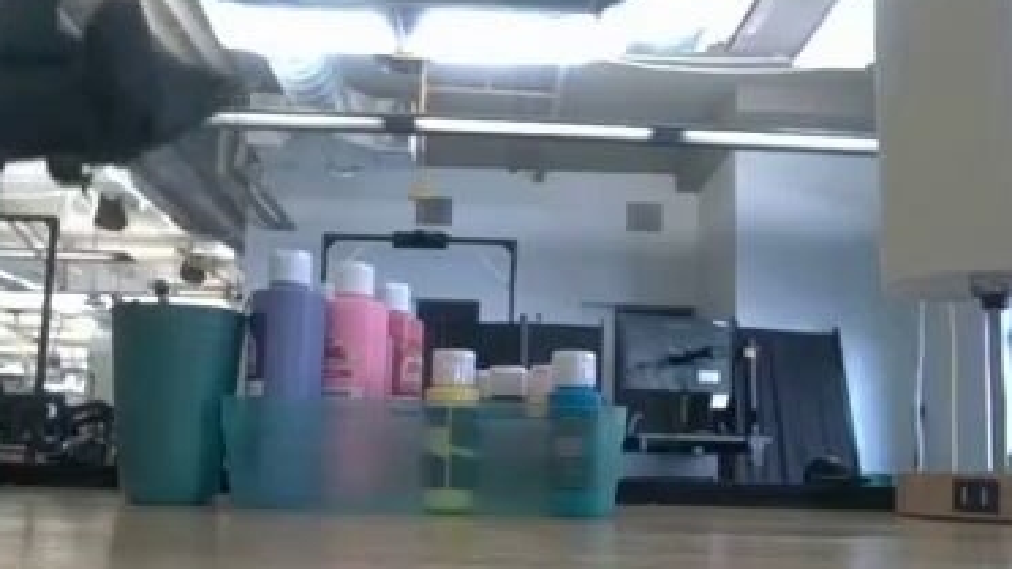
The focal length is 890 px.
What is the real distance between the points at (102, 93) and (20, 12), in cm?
7.3
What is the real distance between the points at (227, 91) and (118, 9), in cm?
11.0
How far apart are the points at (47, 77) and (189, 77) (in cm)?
7.6
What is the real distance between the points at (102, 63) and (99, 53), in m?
0.005
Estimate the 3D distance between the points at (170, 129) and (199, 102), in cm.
3.2
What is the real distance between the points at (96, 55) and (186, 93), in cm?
7.8
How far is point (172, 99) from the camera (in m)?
0.438
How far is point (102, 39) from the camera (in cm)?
42.4
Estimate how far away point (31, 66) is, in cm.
46.3
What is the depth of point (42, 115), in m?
0.463
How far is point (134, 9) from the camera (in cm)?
42.9
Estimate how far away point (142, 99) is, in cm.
42.9
